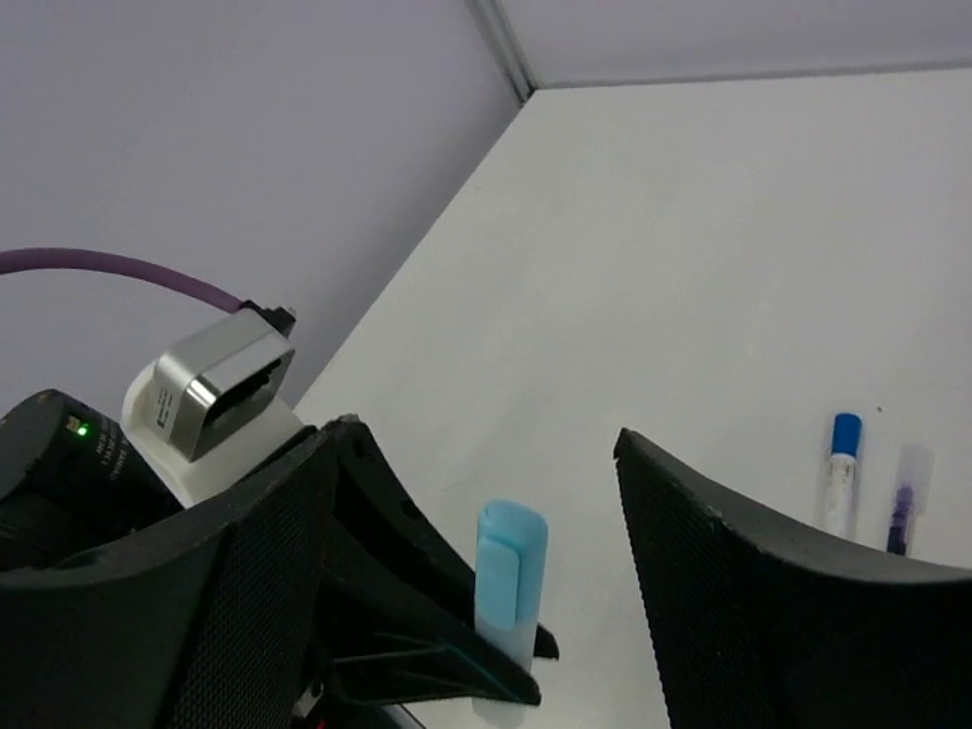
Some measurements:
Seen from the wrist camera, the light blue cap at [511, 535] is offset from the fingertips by 1 cm to the right.
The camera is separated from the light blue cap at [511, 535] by 19 cm.
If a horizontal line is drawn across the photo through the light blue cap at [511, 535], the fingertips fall above it.
